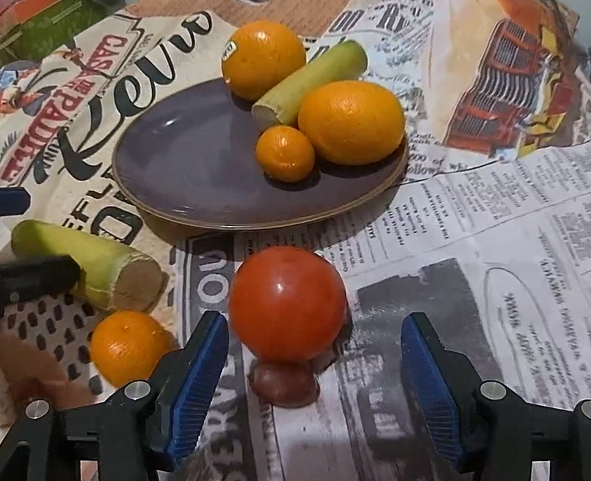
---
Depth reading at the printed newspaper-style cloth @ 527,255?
Roughly 6.5 inches

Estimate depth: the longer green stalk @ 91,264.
Roughly 6.2 inches

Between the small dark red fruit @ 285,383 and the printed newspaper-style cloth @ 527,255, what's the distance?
Roughly 5.5 inches

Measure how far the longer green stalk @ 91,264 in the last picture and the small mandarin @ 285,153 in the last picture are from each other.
Roughly 4.6 inches

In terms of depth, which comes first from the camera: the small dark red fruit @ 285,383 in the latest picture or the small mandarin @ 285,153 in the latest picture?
The small dark red fruit

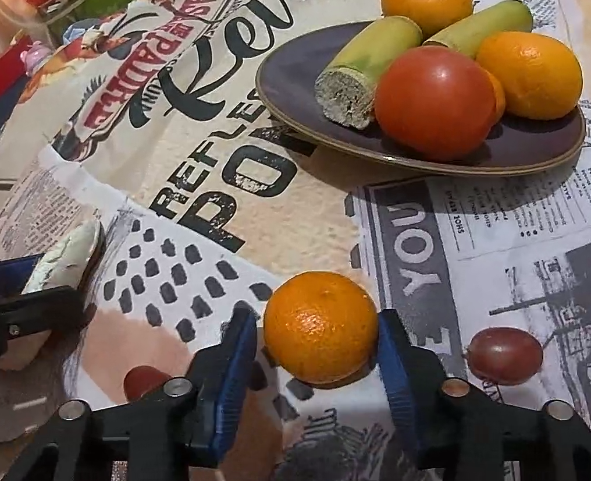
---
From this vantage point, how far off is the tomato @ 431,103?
Roughly 4.7 inches

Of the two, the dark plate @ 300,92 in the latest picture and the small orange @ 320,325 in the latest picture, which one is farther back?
The dark plate

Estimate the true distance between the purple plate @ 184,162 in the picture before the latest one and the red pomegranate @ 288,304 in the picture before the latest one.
Roughly 5.7 inches

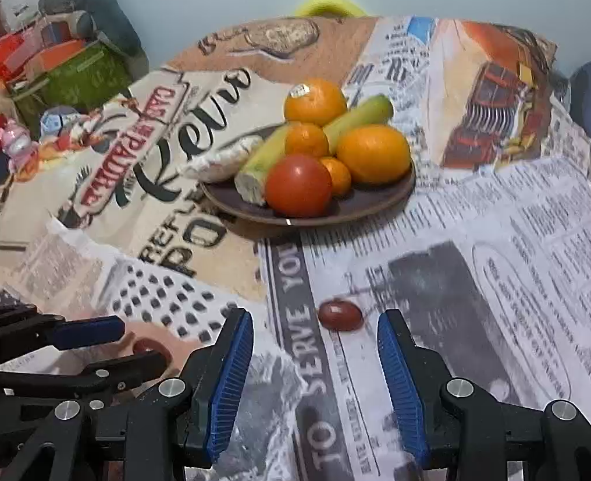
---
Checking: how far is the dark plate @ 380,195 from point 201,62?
Roughly 17.1 inches

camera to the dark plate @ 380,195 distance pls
Roughly 11.6 inches

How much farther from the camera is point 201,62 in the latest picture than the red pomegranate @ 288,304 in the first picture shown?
16.4 inches

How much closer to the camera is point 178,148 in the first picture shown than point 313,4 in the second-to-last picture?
2.3 inches

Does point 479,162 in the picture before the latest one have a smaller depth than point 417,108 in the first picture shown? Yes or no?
Yes

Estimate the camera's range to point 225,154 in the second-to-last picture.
Roughly 7.7 inches

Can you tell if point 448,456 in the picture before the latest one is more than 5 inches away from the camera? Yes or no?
No

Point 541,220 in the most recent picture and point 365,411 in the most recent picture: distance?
Roughly 8.1 inches

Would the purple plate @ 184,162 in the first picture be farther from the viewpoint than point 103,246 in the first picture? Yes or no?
Yes

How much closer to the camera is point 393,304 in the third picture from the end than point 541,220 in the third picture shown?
3.2 inches

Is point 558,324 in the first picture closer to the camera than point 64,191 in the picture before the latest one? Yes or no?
Yes

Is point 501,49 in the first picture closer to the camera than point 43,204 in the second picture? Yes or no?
No

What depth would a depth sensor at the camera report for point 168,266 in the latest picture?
Roughly 11.2 inches

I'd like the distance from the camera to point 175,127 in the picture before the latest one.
Roughly 8.6 inches

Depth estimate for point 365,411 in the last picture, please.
Roughly 7.3 inches

